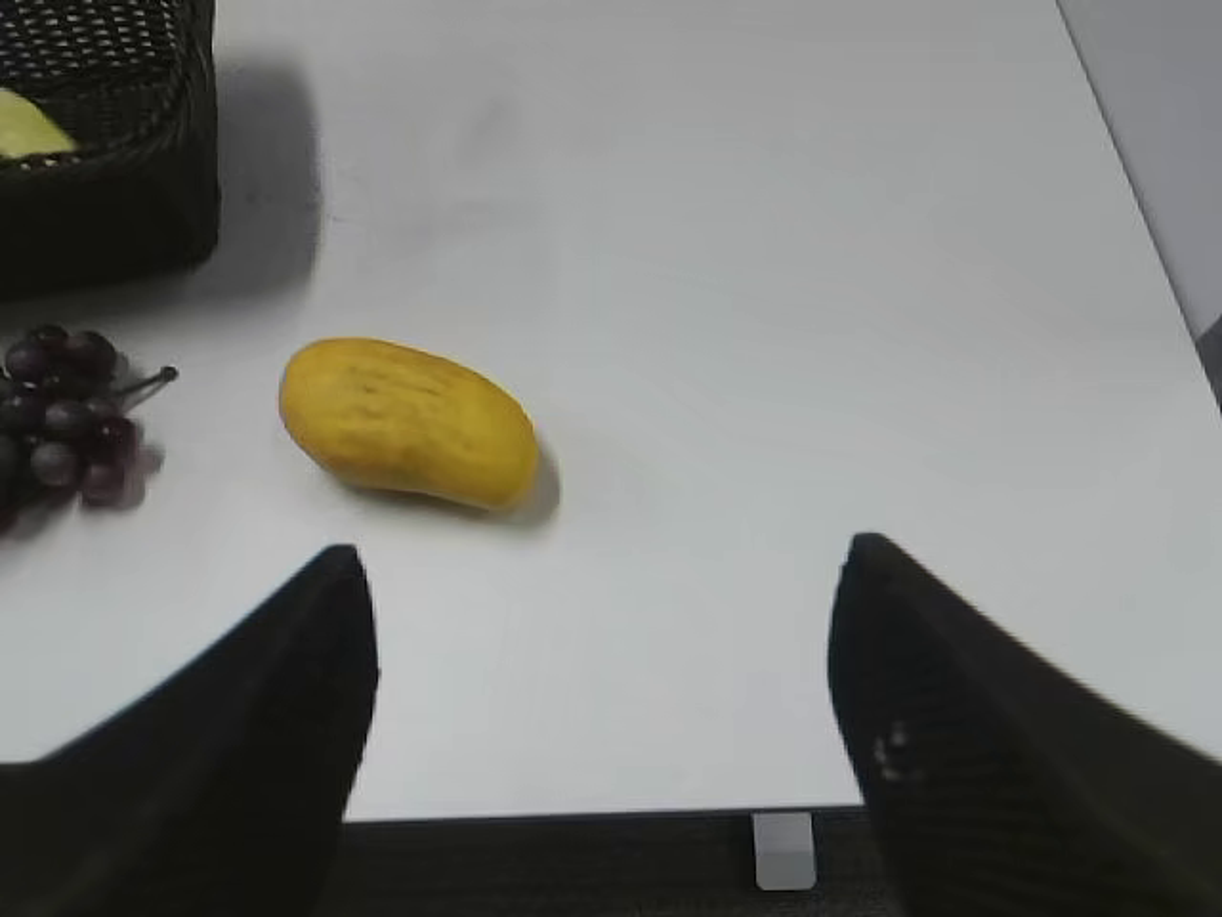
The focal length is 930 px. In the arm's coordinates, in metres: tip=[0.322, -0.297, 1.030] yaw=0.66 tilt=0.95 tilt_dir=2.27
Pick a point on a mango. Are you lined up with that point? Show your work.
Mango: at (396, 419)
Where the gripper would land if lowered vertically: (630, 843)
Error right in the image: about -0.088 m
Error up in the image: about 0.146 m
Image right, in the arm's axes = (cos(yaw), sin(yaw)) = (cos(0.66), sin(0.66)) = (0.790, 0.613)
Image up, in the arm's axes = (-sin(yaw), cos(yaw)) = (-0.613, 0.790)
Move = error right * image right + error up * image up = -0.088 * (0.790, 0.613) + 0.146 * (-0.613, 0.790) = (-0.159, 0.061) m
New position = tip + move = (0.322, -0.297) + (-0.159, 0.061) = (0.163, -0.236) m
Length of the move = sqrt((-0.159)^2 + 0.061^2) = 0.170 m
Lined up (within 0.02 m)? 0.170 >= 0.02, so no
